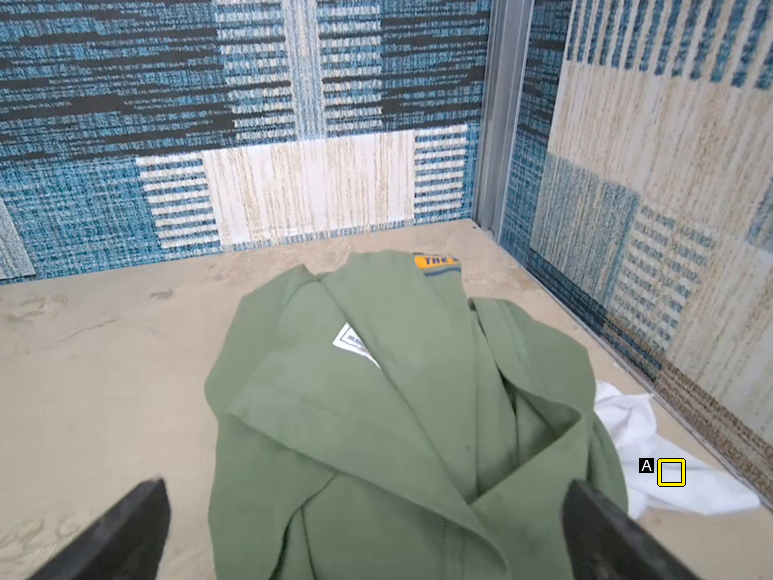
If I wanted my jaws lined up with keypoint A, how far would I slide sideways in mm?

right 167 millimeters

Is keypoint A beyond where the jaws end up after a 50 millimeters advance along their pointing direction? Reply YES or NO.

YES

